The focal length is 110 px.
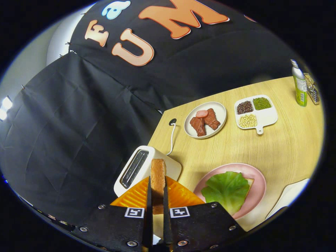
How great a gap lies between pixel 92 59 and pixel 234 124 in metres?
1.321

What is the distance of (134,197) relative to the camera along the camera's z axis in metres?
0.083

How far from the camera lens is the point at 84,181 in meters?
0.628

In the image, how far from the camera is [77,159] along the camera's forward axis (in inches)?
25.80

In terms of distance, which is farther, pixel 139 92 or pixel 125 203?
pixel 139 92

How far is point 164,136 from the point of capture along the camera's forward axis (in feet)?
2.037

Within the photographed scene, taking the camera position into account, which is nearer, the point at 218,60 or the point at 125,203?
the point at 125,203

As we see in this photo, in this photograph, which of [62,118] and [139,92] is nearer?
[62,118]

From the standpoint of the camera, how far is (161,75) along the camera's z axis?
75.9cm

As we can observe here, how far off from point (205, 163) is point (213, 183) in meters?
0.099

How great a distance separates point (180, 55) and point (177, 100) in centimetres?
46.0

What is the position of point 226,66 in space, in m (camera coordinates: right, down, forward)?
(0.318, -0.363, 0.470)

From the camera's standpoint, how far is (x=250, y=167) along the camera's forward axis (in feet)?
0.677

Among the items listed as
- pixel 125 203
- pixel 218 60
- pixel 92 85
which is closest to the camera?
pixel 125 203

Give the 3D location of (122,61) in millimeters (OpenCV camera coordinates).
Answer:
(-347, -607, 730)

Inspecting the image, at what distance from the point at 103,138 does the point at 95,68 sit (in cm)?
82.1

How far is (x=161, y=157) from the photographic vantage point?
0.323 m

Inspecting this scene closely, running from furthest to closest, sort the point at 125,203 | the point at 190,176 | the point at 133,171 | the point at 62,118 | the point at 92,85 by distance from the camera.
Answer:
the point at 92,85
the point at 62,118
the point at 190,176
the point at 133,171
the point at 125,203

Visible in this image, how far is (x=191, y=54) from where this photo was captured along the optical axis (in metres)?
0.503

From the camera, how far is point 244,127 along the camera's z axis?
317 mm

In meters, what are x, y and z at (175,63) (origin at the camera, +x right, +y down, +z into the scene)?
(0.053, -0.443, 0.607)

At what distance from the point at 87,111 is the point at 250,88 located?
1123 mm

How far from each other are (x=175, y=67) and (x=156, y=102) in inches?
17.80
